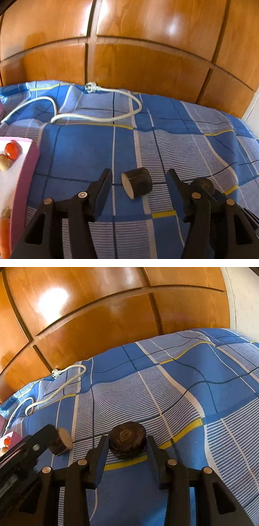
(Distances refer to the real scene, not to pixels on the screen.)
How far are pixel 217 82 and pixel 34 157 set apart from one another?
548 millimetres

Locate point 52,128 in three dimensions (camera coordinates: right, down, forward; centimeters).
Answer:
(-13.4, -0.4, 18.0)

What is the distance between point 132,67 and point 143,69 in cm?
3.3

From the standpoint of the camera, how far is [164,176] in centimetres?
16.4

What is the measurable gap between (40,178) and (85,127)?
0.114 metres

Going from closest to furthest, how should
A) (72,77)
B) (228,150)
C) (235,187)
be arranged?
(235,187) → (228,150) → (72,77)

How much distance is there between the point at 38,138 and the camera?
16.5 cm

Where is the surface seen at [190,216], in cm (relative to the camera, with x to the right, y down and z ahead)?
(3.7, 5.3, 5.3)

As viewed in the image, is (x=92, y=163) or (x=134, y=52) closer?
(x=92, y=163)

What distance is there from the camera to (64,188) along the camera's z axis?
0.126m

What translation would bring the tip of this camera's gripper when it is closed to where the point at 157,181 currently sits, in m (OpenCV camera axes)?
(0.030, 0.028, 0.030)

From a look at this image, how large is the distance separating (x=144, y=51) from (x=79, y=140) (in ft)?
0.906

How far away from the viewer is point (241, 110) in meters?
0.431

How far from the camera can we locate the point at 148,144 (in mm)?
207

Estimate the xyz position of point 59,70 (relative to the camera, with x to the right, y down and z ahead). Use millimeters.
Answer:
(-208, -176, 286)

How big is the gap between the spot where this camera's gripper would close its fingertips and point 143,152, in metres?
0.067

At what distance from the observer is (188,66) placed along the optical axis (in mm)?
312

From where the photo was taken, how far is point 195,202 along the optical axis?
60 mm

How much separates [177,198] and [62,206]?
81 millimetres

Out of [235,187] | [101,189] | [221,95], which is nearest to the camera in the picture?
[101,189]

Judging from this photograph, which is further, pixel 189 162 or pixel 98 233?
pixel 189 162

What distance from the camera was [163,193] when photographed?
0.143 metres

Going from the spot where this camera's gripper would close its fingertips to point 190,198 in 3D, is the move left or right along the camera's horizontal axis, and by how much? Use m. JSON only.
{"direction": "right", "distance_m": 0.031}

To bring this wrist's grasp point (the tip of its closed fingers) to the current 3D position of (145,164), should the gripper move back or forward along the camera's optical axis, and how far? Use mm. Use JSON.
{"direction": "forward", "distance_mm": 49}

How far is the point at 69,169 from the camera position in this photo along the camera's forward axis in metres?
0.147

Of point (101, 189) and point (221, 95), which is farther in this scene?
point (221, 95)

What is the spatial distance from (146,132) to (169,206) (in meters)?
0.135
